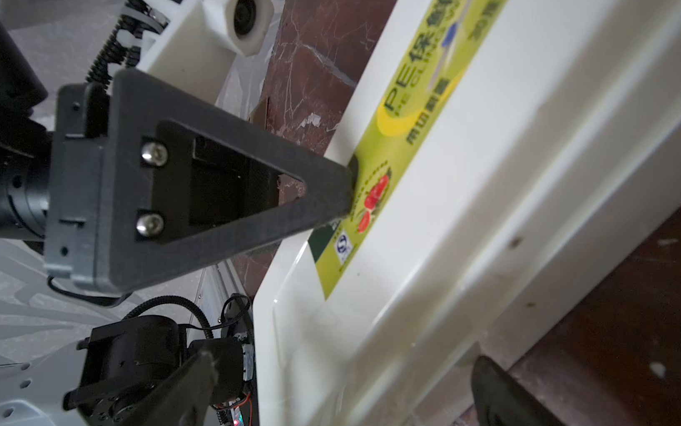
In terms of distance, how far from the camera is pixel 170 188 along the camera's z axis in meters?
0.096

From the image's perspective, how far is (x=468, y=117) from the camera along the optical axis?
0.067 m

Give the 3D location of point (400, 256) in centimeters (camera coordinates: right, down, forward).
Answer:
(1.7, 1.1, 7.8)

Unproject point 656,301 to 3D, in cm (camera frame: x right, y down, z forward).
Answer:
(11.0, 2.8, 9.9)

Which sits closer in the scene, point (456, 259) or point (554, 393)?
point (456, 259)

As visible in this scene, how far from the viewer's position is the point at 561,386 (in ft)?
0.378

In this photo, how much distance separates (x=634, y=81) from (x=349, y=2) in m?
0.311

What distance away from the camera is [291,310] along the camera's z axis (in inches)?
4.75

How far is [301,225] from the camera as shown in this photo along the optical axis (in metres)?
0.094

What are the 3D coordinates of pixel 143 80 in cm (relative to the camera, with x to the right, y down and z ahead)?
(-6.3, -3.9, 8.7)

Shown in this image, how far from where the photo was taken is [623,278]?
106mm

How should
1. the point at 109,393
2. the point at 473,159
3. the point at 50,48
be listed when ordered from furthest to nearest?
1. the point at 50,48
2. the point at 109,393
3. the point at 473,159

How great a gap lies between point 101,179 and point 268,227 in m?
0.054

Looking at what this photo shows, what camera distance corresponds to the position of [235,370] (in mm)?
310

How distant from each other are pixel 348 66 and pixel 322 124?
2.34 inches

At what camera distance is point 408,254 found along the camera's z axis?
2.98 inches

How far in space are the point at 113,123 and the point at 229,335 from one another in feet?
1.117

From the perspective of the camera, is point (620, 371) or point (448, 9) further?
point (620, 371)

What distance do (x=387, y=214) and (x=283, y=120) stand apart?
33.9cm

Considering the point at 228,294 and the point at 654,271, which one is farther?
the point at 228,294

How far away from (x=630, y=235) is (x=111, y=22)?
2.005 feet

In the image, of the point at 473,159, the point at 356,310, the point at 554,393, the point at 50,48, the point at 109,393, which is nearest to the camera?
the point at 473,159

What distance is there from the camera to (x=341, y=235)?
0.101 m
